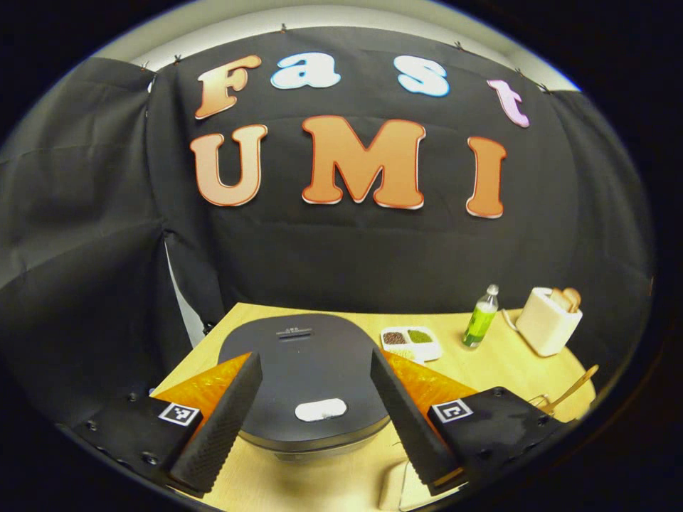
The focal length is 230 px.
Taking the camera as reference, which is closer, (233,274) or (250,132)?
(250,132)

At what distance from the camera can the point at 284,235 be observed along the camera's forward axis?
0.71m

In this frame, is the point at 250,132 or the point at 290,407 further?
the point at 250,132

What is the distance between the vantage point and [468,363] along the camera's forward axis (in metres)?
0.45

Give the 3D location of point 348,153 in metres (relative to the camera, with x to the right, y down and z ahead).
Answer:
(0.030, -0.335, 0.600)

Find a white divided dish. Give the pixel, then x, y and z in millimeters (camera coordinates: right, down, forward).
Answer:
[411,343], at (193, 260, 547)

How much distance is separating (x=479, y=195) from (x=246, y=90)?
2.849ft

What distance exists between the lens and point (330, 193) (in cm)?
64.9

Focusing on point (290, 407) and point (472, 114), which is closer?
point (290, 407)

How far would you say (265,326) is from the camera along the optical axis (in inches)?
12.69

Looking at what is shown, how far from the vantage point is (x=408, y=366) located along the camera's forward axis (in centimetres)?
11.9

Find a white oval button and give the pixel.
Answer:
(321, 409)

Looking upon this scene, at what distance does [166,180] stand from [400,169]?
0.87 metres

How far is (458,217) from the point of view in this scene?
650 mm

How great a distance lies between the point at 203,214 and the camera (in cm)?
76.0

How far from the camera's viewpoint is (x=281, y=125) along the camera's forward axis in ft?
1.89

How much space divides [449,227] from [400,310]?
363 mm

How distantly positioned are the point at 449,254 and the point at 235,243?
2.433 feet

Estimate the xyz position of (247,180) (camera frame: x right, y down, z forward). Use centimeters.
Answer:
(-29.6, -28.2, 65.3)
